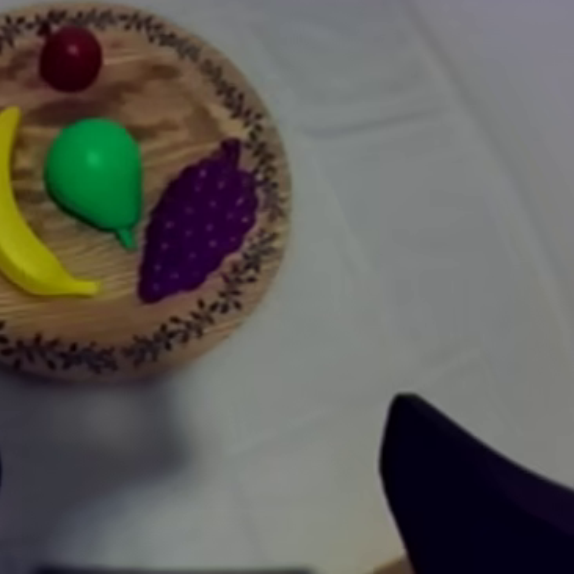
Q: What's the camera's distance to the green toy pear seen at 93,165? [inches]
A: 15.1 in
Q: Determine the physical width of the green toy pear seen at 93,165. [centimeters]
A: 6.4 cm
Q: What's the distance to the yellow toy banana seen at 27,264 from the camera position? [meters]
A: 0.371 m
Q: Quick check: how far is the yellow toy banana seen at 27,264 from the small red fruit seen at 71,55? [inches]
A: 6.2 in
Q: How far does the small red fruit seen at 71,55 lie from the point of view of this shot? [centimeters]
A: 41.0 cm
